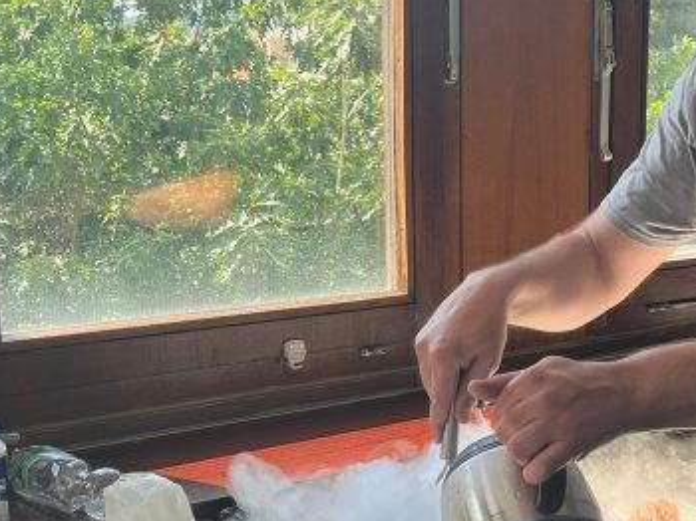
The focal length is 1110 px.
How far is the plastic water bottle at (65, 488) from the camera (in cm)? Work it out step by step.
Edge pixels: (9, 465), (104, 500)
True span ≈ 13.2 cm
Apparent span = √((104 - 9)² + (500 - 465)²) = 101 px
Depth = focal length × true span / apparent span = 1110 × 13.2 / 101 = 145.1 cm
